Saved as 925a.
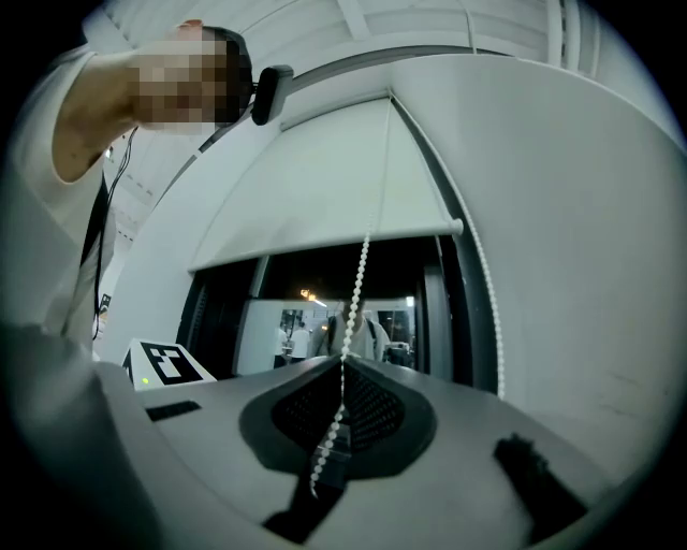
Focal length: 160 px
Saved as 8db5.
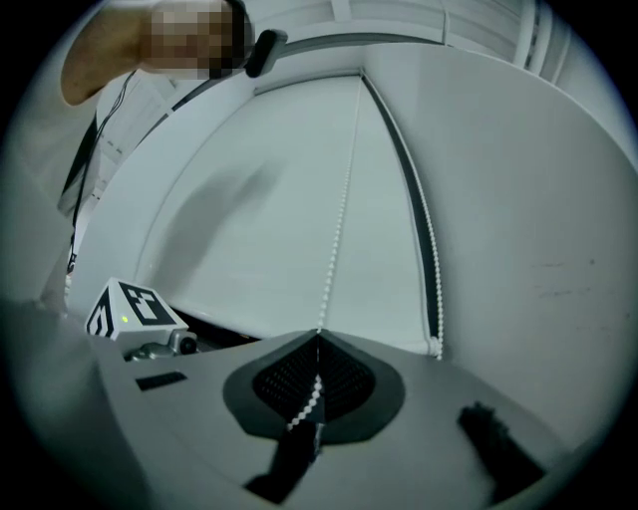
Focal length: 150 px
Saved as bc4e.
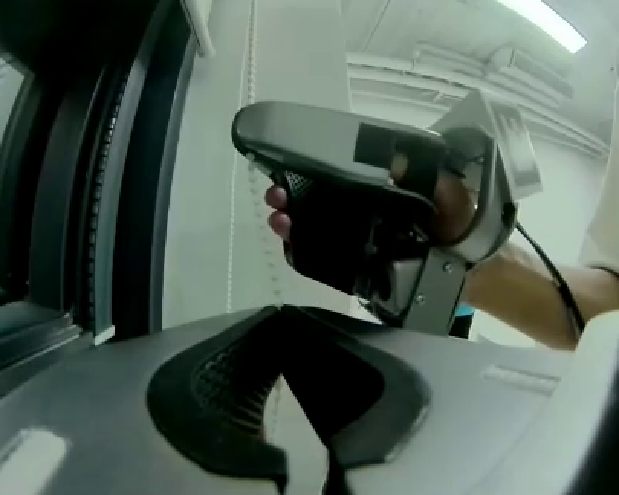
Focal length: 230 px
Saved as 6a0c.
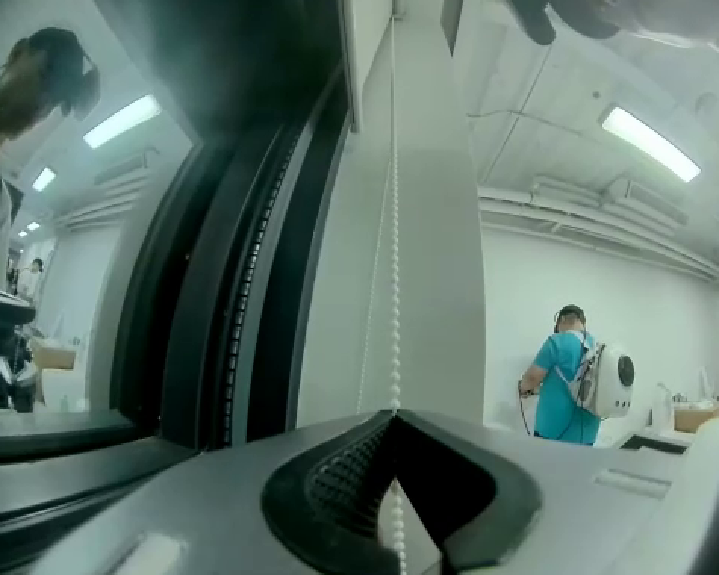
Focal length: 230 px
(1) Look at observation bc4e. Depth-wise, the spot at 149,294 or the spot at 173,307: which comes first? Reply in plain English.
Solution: Of the spot at 149,294 and the spot at 173,307, the lower depth value goes to the spot at 149,294.
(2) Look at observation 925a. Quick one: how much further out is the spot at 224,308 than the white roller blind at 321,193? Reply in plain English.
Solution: Seen from the camera, the spot at 224,308 lies further off than the white roller blind at 321,193 by about 7.5 in.
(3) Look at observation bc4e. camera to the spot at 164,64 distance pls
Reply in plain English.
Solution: The spot at 164,64 appears at a camera distance of 7.7 in.
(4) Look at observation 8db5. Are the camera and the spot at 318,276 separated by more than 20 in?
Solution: No.
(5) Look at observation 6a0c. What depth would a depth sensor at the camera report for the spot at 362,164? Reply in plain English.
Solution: Relative to the camera, the spot at 362,164 sits at a depth of 14.3 in.
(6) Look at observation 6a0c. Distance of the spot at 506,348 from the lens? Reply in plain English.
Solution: The z-distance from the camera to the spot at 506,348 is 66.5 in.
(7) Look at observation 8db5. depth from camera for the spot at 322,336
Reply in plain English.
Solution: The z-distance from the camera to the spot at 322,336 is 3.8 in.
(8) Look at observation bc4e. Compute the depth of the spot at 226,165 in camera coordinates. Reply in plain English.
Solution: The spot at 226,165 has a depth from the camera of 10.0 in.
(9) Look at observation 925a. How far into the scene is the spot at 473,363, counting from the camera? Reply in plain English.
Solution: Seen from the camera, the spot at 473,363 lies at a depth of 5.8 in.
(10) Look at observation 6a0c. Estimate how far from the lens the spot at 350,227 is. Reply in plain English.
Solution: The range from the camera to the spot at 350,227 is 12.8 in.
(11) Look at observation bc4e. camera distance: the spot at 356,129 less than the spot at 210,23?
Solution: Yes.
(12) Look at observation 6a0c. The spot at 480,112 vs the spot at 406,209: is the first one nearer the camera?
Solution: No.
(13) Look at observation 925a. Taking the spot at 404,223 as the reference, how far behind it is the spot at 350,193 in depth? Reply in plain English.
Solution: The difference in camera distance, the spot at 350,193 minus the spot at 404,223, is 2.7 in.
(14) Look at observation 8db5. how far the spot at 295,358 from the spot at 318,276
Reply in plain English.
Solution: Going straight from the spot at 295,358 to the spot at 318,276 covers 5.6 in.
